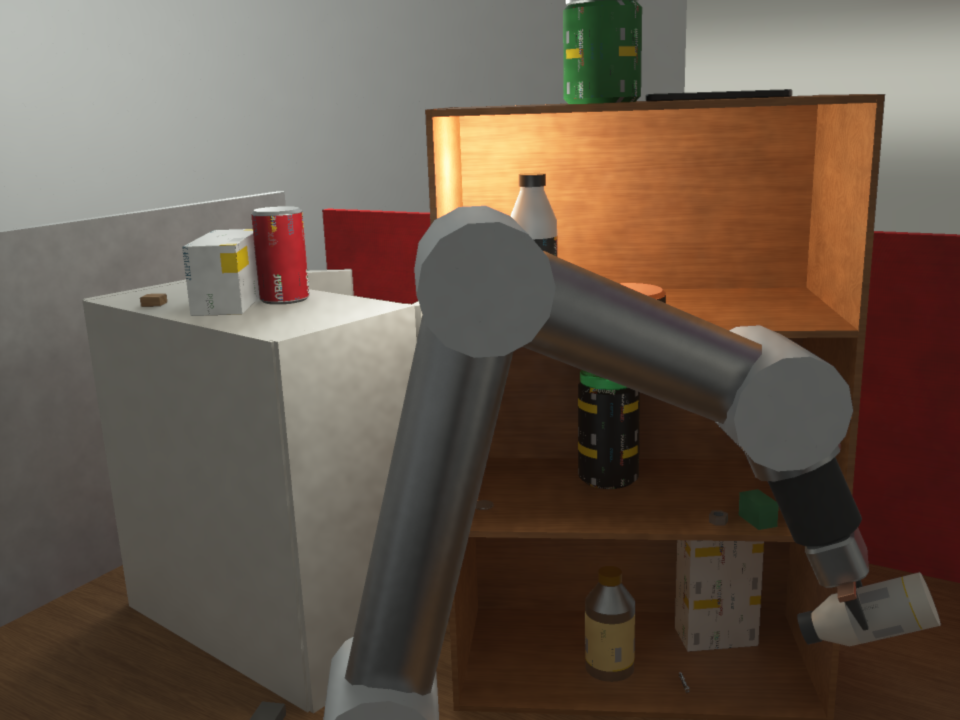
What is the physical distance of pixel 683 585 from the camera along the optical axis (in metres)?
1.24

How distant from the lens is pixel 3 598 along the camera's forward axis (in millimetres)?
1509

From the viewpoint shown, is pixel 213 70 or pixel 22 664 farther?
pixel 213 70

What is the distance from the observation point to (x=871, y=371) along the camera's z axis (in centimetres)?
139.4

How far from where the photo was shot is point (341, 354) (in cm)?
110.0

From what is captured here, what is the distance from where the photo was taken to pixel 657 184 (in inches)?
46.19

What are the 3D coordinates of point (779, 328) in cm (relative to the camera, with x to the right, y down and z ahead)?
(32.1, -3.4, 99.0)

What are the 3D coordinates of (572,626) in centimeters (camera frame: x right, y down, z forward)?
(13.1, 37.8, 131.0)

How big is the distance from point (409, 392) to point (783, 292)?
59.8cm

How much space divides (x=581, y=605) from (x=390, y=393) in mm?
445

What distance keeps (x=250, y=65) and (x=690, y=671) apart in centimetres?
327.5

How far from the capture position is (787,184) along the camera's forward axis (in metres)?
1.16

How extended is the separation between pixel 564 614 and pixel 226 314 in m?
0.64

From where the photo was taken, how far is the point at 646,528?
1.07 meters

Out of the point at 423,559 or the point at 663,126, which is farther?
the point at 663,126

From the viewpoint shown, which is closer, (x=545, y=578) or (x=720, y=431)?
(x=720, y=431)

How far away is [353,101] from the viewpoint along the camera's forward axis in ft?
13.64
